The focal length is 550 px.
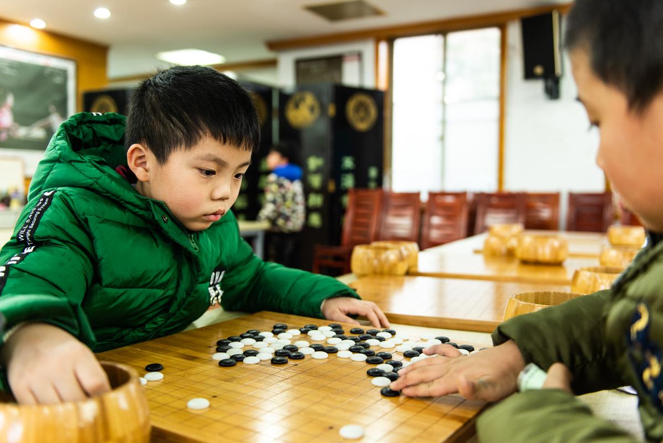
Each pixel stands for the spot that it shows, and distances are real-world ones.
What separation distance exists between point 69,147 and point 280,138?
5988 mm

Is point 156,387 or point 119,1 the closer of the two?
point 156,387

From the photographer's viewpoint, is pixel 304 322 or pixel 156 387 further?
pixel 304 322

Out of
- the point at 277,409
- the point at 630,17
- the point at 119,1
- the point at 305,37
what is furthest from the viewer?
the point at 305,37

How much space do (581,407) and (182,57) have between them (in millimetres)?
9270

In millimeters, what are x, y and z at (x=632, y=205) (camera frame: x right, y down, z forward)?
(329, -18, 605)

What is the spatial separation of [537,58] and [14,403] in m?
6.60

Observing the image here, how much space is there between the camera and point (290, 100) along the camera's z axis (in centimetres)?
687

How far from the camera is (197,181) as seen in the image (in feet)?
3.31

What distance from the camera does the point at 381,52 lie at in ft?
25.0

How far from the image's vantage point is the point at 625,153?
22.7 inches

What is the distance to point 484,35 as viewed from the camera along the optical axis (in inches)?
273

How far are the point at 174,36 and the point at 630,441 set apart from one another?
821 cm

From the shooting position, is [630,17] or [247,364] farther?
[247,364]

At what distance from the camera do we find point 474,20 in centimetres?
683

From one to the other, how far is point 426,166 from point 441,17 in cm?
189

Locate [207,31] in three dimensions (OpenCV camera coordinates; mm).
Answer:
(-1697, -2601, 7570)

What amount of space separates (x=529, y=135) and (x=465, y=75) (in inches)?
44.1

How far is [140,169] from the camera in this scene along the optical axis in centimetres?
108

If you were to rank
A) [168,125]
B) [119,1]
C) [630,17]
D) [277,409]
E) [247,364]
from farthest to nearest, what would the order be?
1. [119,1]
2. [168,125]
3. [247,364]
4. [277,409]
5. [630,17]

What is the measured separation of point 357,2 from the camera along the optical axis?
642cm

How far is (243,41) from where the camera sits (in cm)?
819

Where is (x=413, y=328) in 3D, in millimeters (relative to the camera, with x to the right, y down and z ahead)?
(174, 228, 1177)
